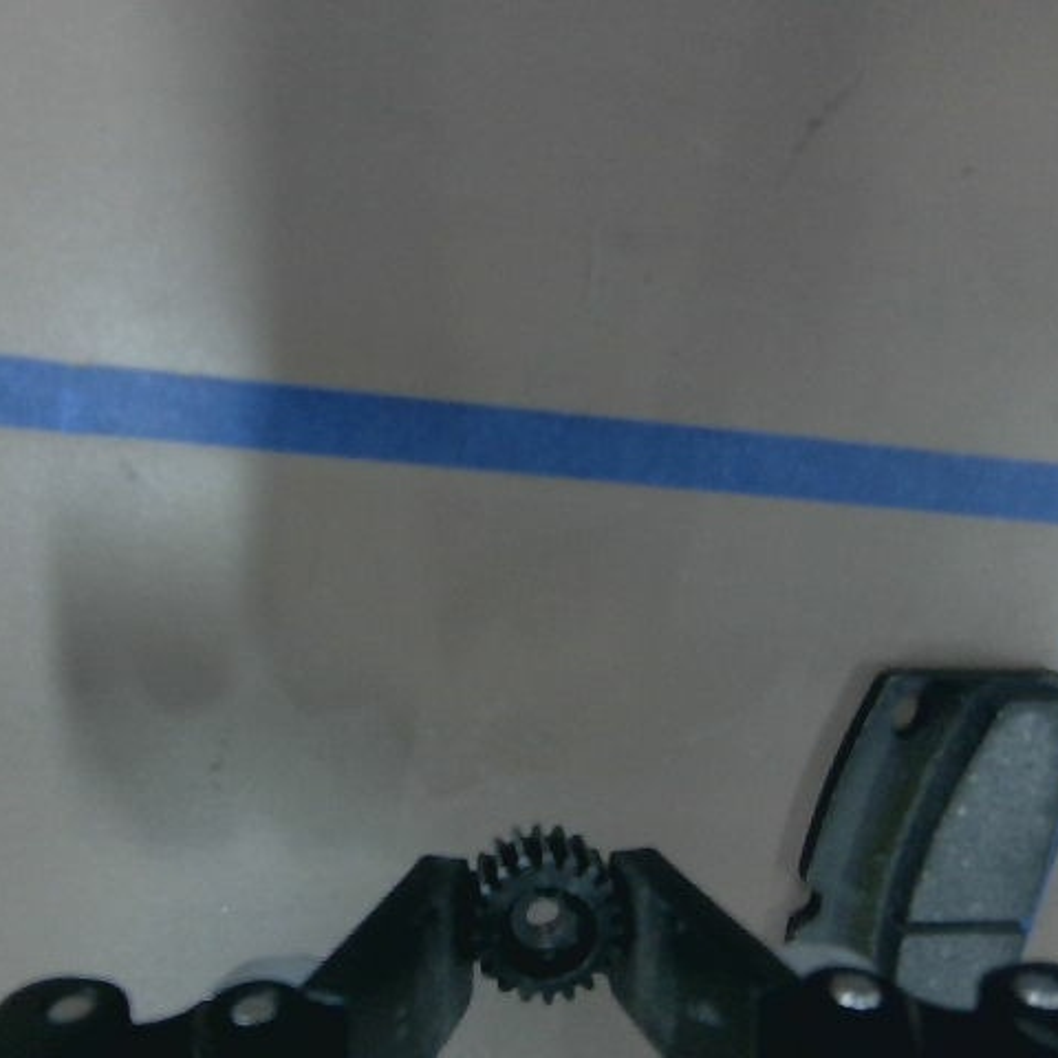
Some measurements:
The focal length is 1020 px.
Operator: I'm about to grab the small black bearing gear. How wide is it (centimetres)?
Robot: 1.9cm
